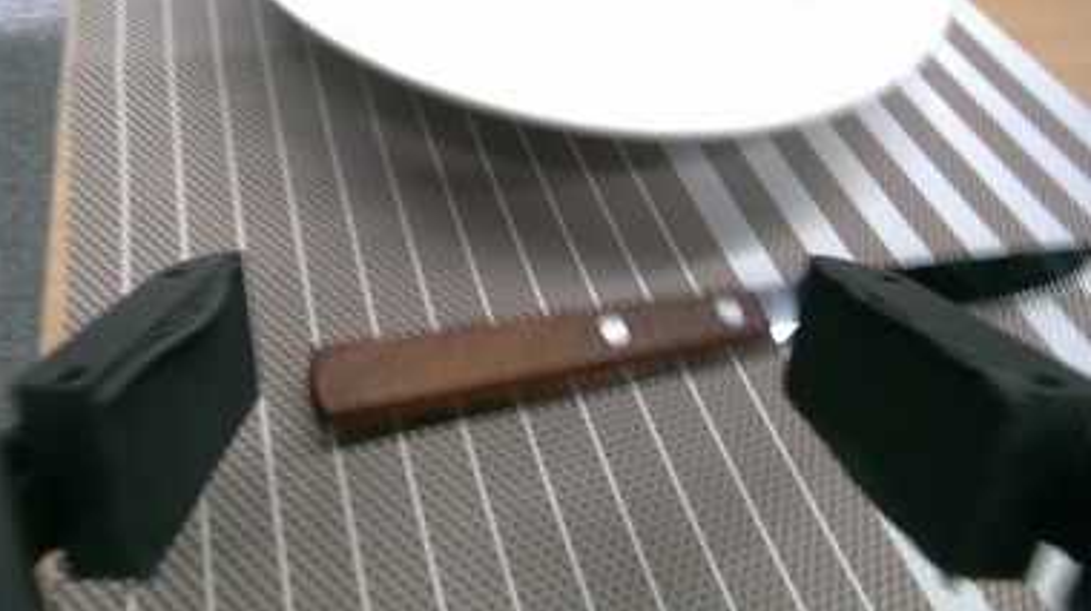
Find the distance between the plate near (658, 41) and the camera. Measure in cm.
About 18.7 cm

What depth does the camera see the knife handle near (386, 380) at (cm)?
About 12.3 cm

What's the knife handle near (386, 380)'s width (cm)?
About 1.5 cm

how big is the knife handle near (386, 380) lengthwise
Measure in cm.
About 10.3 cm

